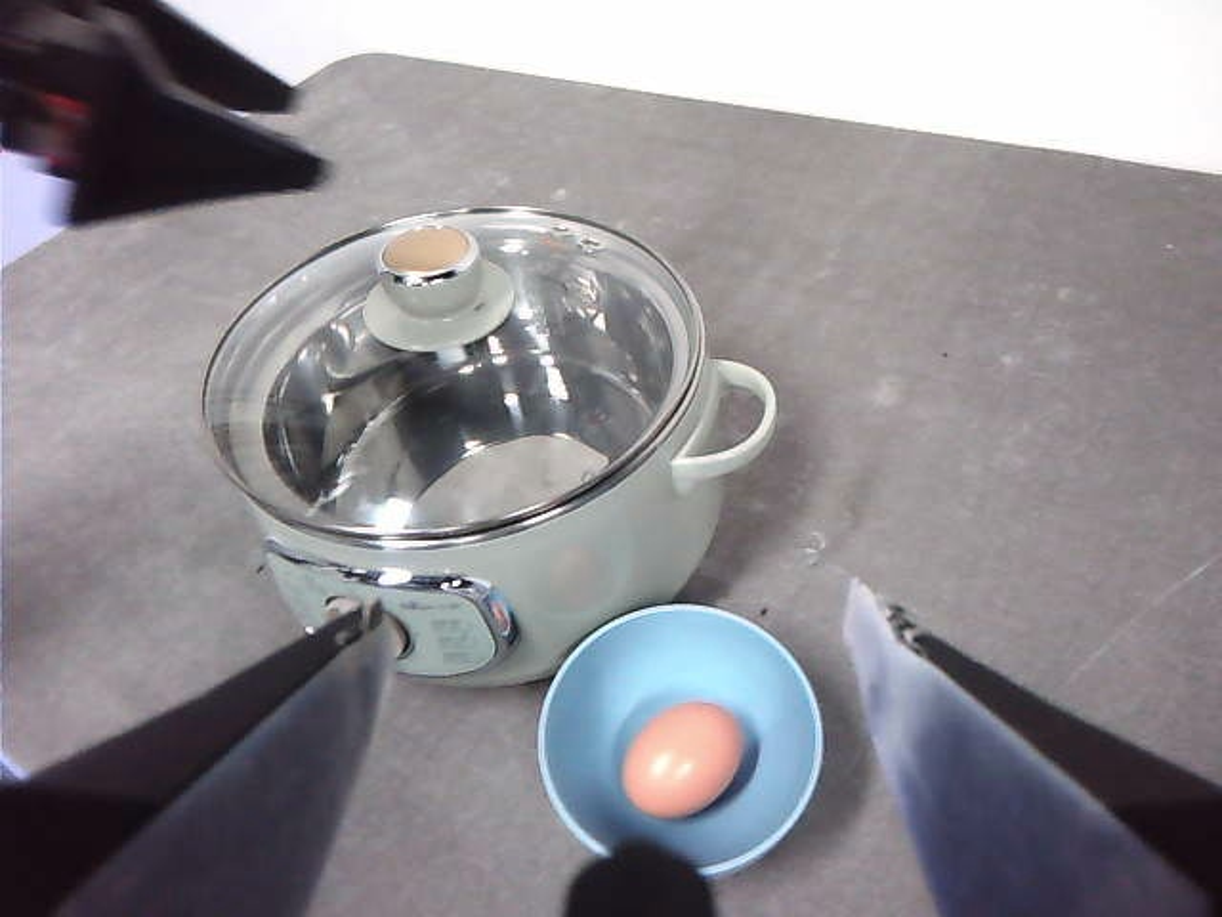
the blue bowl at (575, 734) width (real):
120 mm
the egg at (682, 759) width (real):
46 mm
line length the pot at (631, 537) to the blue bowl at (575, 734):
95 mm
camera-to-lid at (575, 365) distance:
500 mm
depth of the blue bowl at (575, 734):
394 mm
